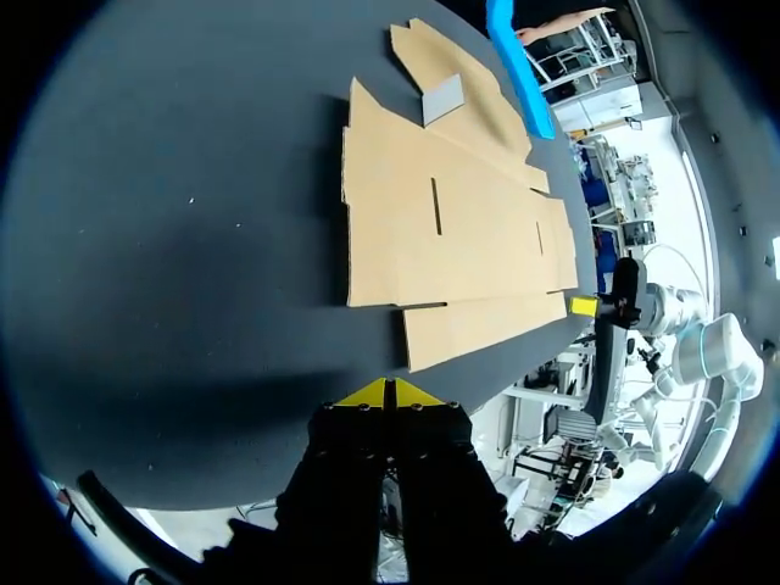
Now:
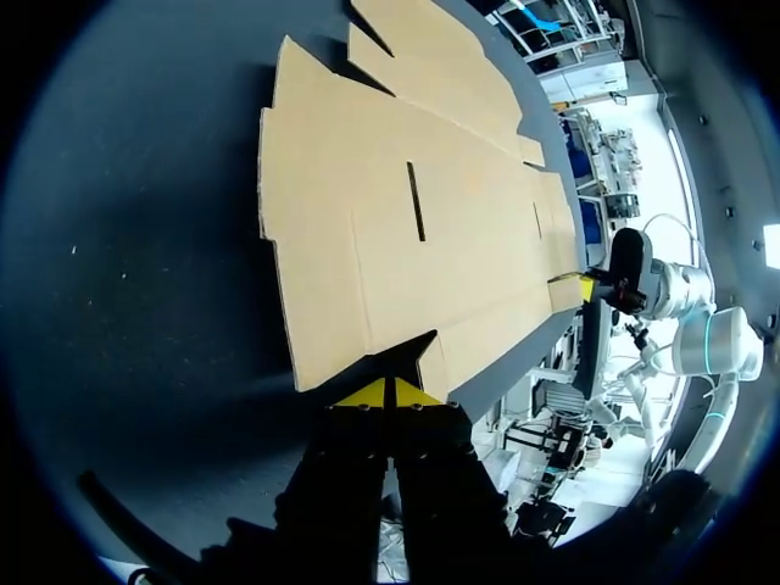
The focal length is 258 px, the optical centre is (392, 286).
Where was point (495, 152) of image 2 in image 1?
[503, 174]
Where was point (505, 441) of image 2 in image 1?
[514, 468]
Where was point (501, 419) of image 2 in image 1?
[512, 445]
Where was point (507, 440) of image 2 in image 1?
[517, 467]
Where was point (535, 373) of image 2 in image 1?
[548, 399]
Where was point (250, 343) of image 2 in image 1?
[317, 281]
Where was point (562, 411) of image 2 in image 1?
[573, 438]
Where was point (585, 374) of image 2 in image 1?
[597, 400]
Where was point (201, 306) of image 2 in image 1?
[286, 250]
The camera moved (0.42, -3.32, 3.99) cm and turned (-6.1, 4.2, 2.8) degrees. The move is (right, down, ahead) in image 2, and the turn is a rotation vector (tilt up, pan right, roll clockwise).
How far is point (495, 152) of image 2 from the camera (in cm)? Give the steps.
In image 1: (503, 174)
Lens distortion: too large to triangulate
Estimated depth ≈ 19.6 cm
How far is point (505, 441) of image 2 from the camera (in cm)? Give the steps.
In image 1: (514, 468)
Lens distortion: too large to triangulate
Estimated depth ≈ 182.7 cm
